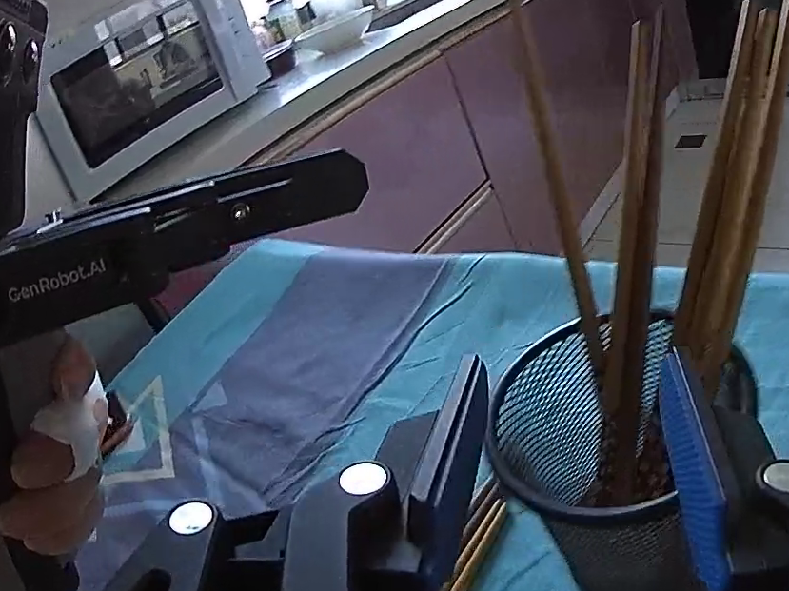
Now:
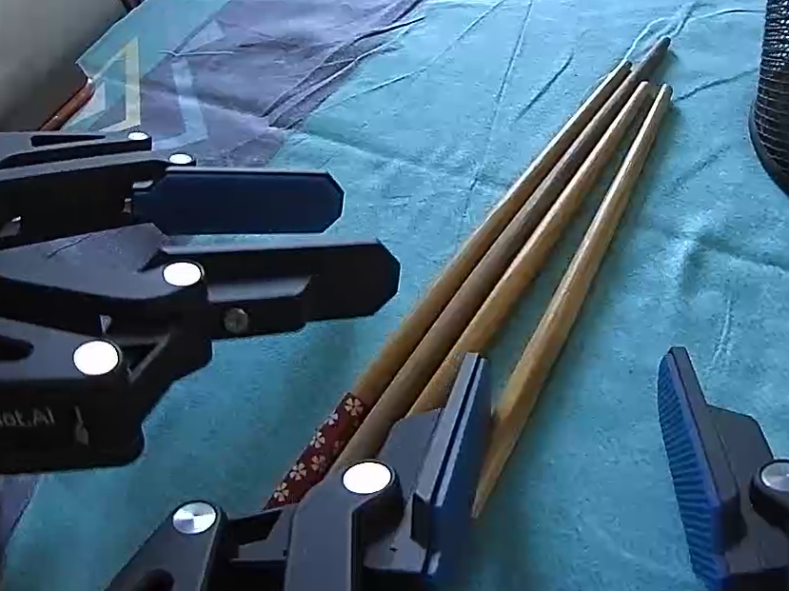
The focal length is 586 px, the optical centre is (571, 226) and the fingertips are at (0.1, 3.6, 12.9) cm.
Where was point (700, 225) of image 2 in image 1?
out of view
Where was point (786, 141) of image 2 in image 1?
[568, 563]
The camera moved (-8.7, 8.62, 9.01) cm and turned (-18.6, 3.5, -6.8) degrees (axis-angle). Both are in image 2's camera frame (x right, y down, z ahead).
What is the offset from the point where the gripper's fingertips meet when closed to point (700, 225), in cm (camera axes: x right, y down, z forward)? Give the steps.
Match in image 1: out of view, so can't triangulate
Depth by eye ~ 15.7 cm
Right of the camera = (x - centre x) * depth / focal length = (700 - 571) * 15.7 / 586 = 3.5 cm
Down from the camera = (y - centre y) * depth / focal length = (225 - 226) * 15.7 / 586 = 0.0 cm
Offset = (right, down, depth) - fingertips = (3.5, 0.0, 15.7) - (0.1, 3.6, 12.9) = (3.4, -3.6, 2.8) cm
Between the fingers? no
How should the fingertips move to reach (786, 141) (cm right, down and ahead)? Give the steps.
Match in image 1: (568, 563)
Lens distortion: significant, but it mostly cancels in the depth
With the camera's turn undone = (568, 563) rotated by (18.6, -3.5, 6.8) degrees = (509, 340)
Shift in x = 509 - 786 = -277 px
Pixels from centre = 509 - 571 = -62 px
Depth = (focal length * move right - pixels from centre * move ahead) / shift = (586 * (-8.7) - (-62) * 9.01) / (-277) = (-5098.2 - (-558.62)) / (-277) = -4539.58 / (-277) = 16.4 cm
Right of the camera ~ 6.4 cm
Down from the camera ~ -2.5 cm
Offset = (right, down, depth) - fingertips = (6.4, -2.5, 16.4) - (0.1, 3.6, 12.9) = (6.3, -6.1, 3.5) cm
Between the fingers? no
